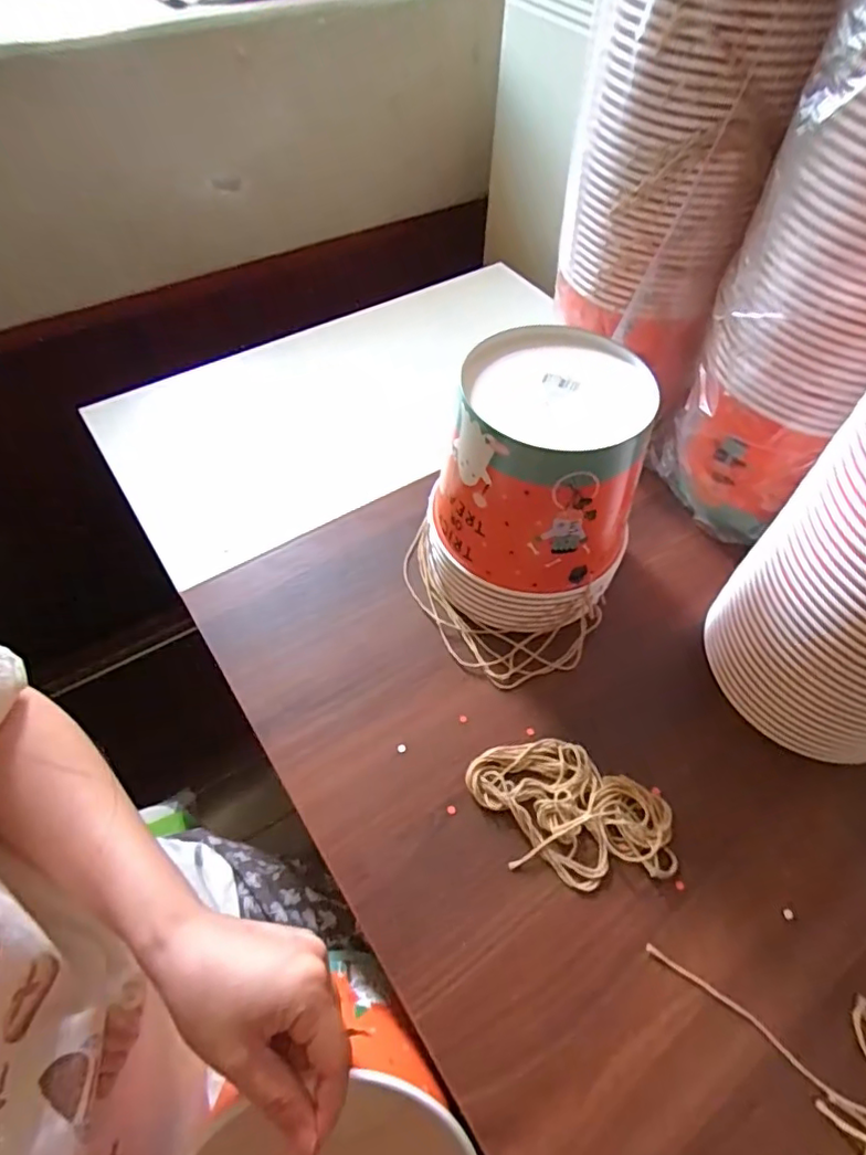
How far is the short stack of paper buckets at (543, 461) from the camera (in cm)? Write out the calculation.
Endpoints: (571, 327), (498, 630)
Real span ~ 24.0 cm
Span in the image = sqrt((571 - 498)**2 + (630 - 327)**2) = 312 px
Focal length ~ 620 px
Depth = focal length * real span / span in the image = 620 * 24.0 / 312 = 47.7 cm
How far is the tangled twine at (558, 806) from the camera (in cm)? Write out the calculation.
Endpoints: (477, 805), (670, 806)
Real span ~ 13.1 cm
Span in the image = sqrt((670 - 477)**2 + (806 - 805)**2) = 193 px
Depth = focal length * real span / span in the image = 620 * 13.1 / 193 = 42.1 cm
